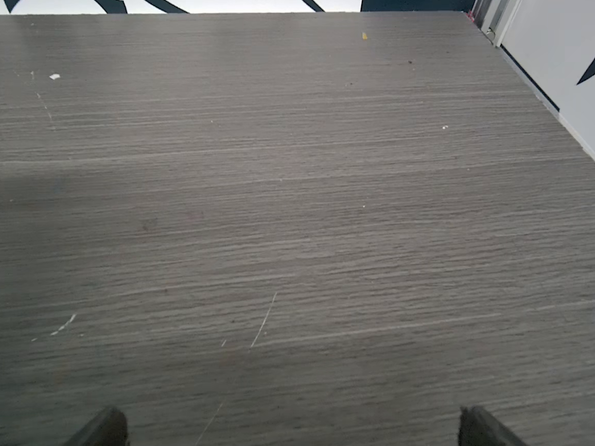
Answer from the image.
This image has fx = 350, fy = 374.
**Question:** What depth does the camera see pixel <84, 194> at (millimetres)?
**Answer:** 207

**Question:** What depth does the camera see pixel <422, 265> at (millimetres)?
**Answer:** 189

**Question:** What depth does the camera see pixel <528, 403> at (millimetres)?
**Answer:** 148

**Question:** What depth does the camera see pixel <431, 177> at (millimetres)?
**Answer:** 231

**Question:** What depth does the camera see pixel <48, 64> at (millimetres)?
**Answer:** 292

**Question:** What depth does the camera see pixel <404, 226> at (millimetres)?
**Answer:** 205

